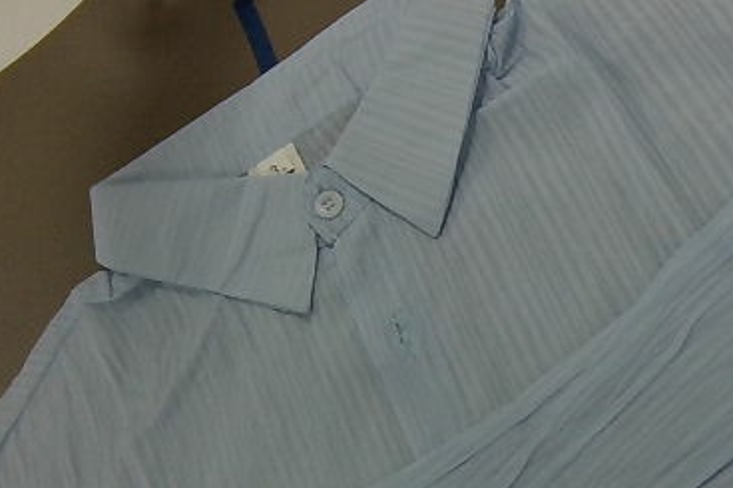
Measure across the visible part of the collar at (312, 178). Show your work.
Actual size: about 17.4 cm
Edges: (164, 281), (483, 60)
Size in pixels = sqrt((483 - 164)^2 + (281 - 60)^2) = 388 px
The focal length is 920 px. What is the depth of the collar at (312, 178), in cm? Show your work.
Depth = focal length * actual size / size in pixels = 920 * 17.4 / 388 = 41.3 cm
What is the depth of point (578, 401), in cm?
33.6
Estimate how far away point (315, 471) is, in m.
0.370
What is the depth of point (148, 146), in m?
0.444
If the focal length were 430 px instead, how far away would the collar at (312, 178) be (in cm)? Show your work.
Depth = focal length * actual size / size in pixels = 430 * 17.4 / 388 = 19.3 cm
